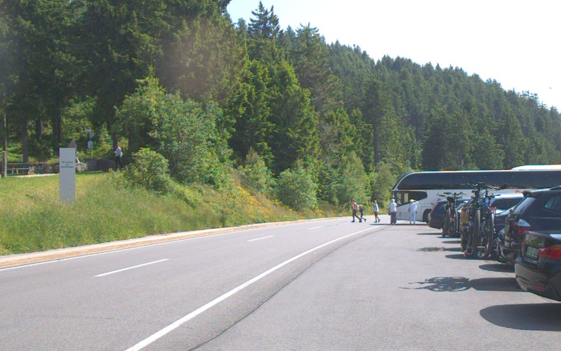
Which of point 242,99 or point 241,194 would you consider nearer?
point 241,194

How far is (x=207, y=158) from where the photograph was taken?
165 feet

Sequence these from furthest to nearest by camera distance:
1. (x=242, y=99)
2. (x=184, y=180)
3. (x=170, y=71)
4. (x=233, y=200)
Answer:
(x=242, y=99) > (x=170, y=71) > (x=233, y=200) > (x=184, y=180)

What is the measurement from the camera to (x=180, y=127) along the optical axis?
42851mm

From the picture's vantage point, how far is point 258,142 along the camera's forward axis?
2783 inches

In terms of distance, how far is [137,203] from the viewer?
1337 inches

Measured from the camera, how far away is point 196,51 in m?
52.9

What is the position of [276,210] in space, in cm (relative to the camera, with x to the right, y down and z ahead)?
(-35, 288, 5766)

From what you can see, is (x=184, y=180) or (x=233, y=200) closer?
(x=184, y=180)

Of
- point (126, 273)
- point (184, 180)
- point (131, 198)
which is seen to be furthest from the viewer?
point (184, 180)

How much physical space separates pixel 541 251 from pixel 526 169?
36340mm

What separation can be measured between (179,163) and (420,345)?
37.3 meters

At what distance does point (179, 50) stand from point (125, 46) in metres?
11.1

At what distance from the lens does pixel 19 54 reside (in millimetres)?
57658

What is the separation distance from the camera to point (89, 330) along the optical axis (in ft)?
25.9

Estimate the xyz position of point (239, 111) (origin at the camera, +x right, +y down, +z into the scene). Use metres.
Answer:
(-3.89, -5.75, 64.17)

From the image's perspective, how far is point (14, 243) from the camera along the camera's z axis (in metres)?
21.9

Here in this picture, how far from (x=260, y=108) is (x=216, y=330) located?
6382 centimetres

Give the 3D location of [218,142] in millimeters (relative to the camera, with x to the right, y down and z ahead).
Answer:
(-4811, -2392, 52037)

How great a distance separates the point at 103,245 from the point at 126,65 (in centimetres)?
3384

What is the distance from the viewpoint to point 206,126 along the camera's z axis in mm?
45792

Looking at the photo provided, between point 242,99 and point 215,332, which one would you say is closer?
point 215,332

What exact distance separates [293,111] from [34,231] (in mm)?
51422
